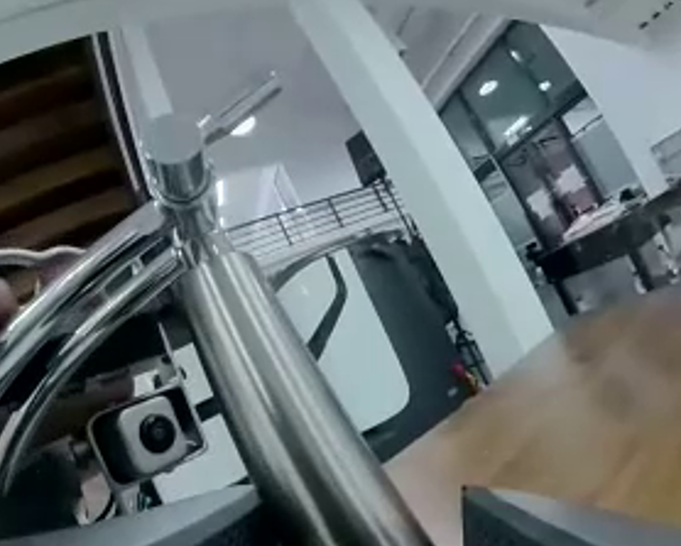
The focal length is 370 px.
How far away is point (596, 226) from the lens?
1418mm

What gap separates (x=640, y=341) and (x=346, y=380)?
3.947 feet

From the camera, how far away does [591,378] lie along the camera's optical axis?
1.425ft

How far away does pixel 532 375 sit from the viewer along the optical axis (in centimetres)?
57.0

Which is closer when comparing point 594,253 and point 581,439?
point 581,439

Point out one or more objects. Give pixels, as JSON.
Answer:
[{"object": "stem", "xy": [300, 454]}]

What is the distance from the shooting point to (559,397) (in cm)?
43.9

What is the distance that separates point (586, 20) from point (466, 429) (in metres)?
4.49

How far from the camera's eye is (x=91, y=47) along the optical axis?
1.51 metres

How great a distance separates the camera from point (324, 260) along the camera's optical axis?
1.67m

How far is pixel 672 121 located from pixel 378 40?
16.832ft

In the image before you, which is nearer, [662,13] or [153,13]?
[153,13]

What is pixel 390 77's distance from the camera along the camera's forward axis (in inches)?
59.02

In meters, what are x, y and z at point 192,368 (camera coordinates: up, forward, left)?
(-0.476, 1.783, 0.756)

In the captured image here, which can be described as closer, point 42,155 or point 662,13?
point 42,155

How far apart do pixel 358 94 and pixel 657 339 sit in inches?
59.59

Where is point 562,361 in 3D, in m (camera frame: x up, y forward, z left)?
(-0.148, 0.556, -0.378)

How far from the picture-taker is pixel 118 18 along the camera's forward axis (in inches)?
55.15
